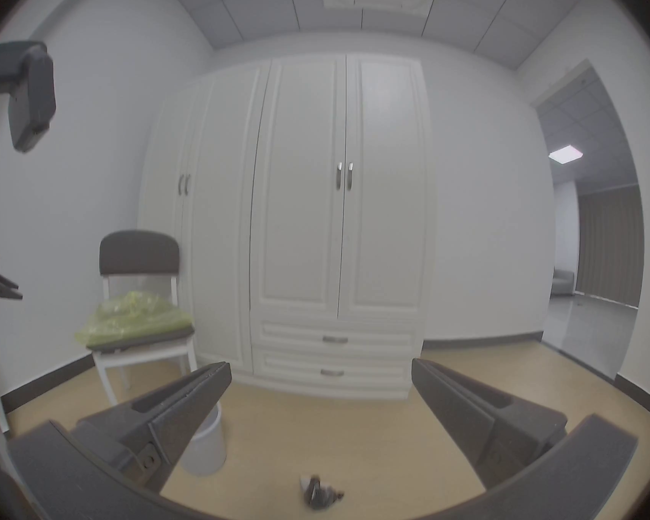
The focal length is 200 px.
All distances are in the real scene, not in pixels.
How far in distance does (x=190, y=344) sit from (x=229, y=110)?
109.4 centimetres

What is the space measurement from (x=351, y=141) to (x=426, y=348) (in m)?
1.507

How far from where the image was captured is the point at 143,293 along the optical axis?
2.073 feet

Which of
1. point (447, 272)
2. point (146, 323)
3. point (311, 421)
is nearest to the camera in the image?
point (146, 323)

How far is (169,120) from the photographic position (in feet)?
2.703

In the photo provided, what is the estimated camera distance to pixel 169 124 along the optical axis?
2.706ft

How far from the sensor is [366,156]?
0.771m

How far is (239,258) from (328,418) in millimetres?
822

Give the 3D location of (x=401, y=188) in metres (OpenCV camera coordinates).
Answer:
(0.318, -0.297, 0.769)

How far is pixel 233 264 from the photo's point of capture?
0.841 metres

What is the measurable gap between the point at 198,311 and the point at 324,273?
2.217ft

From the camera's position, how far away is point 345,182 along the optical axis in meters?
0.783

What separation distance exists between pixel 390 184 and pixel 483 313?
53.49 inches

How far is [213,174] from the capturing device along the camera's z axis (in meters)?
0.822

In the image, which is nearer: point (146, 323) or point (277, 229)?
point (146, 323)

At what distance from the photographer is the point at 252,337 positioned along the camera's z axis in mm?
858

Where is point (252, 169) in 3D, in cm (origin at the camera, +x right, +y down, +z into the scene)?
(-32.0, -40.7, 80.7)

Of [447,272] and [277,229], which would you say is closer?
[277,229]

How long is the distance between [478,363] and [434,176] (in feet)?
4.326

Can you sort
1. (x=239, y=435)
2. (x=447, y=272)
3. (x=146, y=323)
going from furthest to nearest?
1. (x=447, y=272)
2. (x=239, y=435)
3. (x=146, y=323)

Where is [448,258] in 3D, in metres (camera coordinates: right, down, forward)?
(0.908, -0.016, 1.321)

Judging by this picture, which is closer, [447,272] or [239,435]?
[239,435]

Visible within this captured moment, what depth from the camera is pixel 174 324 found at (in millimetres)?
556
